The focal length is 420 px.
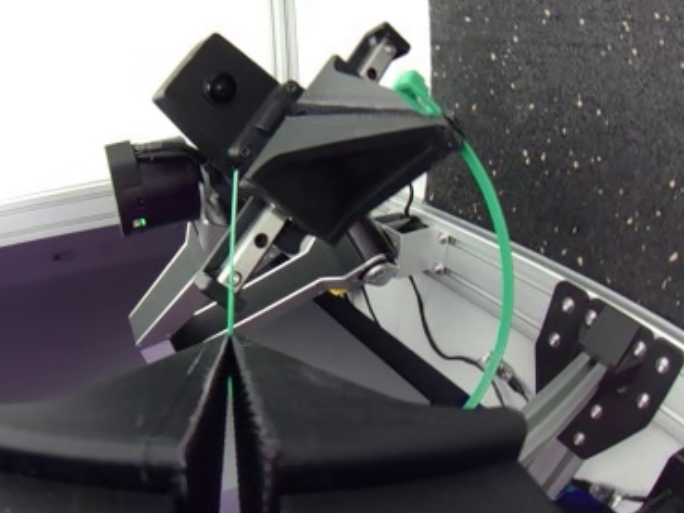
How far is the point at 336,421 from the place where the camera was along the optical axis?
5.2 cm

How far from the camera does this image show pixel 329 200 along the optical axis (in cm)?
16.7

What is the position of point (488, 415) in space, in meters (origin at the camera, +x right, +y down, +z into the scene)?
(0.019, 0.020, 0.049)

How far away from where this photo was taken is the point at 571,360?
36.2cm

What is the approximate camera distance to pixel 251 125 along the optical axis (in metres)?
0.186

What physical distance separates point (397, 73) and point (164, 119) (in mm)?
414

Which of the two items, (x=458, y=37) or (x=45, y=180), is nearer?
(x=458, y=37)

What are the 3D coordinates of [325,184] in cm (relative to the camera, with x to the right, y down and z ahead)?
(-0.6, -2.8, 16.3)

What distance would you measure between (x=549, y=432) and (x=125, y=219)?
12.13 inches

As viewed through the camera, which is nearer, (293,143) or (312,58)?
(293,143)

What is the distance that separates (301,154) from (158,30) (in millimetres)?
642

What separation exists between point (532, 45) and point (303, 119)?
1.084 ft

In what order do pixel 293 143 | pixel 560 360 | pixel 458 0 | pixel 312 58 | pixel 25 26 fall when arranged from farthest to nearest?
pixel 312 58, pixel 25 26, pixel 458 0, pixel 560 360, pixel 293 143

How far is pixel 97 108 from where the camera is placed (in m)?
0.591

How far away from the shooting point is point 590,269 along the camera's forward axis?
0.370m

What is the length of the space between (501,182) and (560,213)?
0.265ft

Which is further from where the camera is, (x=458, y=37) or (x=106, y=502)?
(x=458, y=37)

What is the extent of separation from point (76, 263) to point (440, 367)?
277.6 cm

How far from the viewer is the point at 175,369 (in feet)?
0.238

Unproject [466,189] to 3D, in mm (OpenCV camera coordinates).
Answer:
(151, -76, 487)

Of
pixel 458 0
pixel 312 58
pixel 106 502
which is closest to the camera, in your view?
pixel 106 502

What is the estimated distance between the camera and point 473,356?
54.0 centimetres

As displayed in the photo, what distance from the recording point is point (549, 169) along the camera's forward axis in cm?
38.6
